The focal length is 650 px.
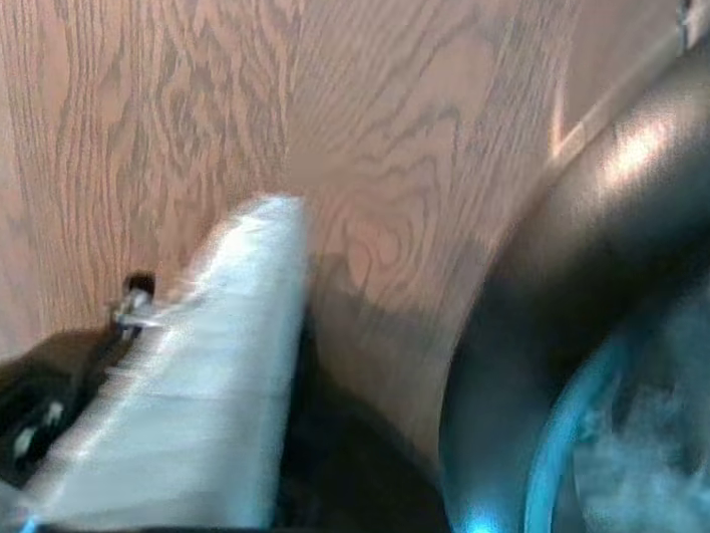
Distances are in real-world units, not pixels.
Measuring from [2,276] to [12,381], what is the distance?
34.1cm

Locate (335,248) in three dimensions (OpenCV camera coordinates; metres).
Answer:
(-0.015, -0.015, 0.538)

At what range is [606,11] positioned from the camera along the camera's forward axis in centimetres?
36.2

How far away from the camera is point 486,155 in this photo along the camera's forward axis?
0.44 meters

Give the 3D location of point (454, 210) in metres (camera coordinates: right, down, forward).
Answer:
(0.074, -0.041, 0.472)

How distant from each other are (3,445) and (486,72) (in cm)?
37.9

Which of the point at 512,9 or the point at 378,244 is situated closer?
the point at 512,9

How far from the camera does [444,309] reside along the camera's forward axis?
0.53m

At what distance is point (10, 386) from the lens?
44.4 centimetres

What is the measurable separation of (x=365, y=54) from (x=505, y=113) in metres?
0.10

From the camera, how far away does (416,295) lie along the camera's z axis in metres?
0.53

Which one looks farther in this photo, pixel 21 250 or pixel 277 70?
pixel 21 250

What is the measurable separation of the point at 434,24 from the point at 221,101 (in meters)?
0.18

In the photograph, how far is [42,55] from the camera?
0.56 metres

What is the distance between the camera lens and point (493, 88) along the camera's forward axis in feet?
1.36

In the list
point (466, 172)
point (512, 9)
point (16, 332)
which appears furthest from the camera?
point (16, 332)

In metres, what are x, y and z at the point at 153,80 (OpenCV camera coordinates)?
(-0.156, -0.146, 0.524)

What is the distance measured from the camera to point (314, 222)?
0.53 meters

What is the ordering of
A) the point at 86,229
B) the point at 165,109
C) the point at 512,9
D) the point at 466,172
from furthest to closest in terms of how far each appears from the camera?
1. the point at 86,229
2. the point at 165,109
3. the point at 466,172
4. the point at 512,9

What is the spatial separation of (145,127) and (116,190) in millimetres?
81

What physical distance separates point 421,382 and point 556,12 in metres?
0.33

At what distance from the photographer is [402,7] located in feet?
1.35

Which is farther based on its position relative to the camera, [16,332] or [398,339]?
[16,332]
